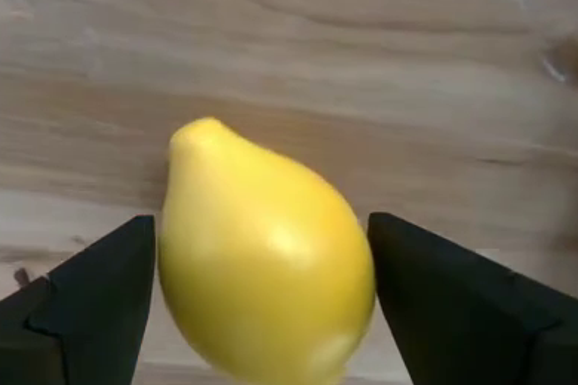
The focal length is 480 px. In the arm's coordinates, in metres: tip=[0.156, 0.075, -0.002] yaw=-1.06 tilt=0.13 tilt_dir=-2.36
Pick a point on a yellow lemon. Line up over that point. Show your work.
Yellow lemon: at (261, 258)
Spot straight below the gripper: (270, 229)
Offset right in the picture: about -0.004 m
Offset up in the picture: about 0.011 m (as if seen from straight overhead; perspective puts the point's pixel below the landing spot)
Picture right, in the arm's axes = (cos(yaw), sin(yaw)) = (cos(-1.06), sin(-1.06)) = (0.489, -0.872)
Picture up, in the arm's axes = (-sin(yaw), cos(yaw)) = (0.872, 0.489)
Move = offset right * picture right + offset up * picture up = -0.004 * (0.489, -0.872) + 0.011 * (0.872, 0.489) = (0.008, 0.009) m
New position = tip + move = (0.156, 0.075) + (0.008, 0.009) = (0.164, 0.084) m
Distance to move = sqrt(0.008^2 + 0.009^2) = 0.012 m
Already lined up (within 0.02 m)? 0.012 < 0.02, so yes
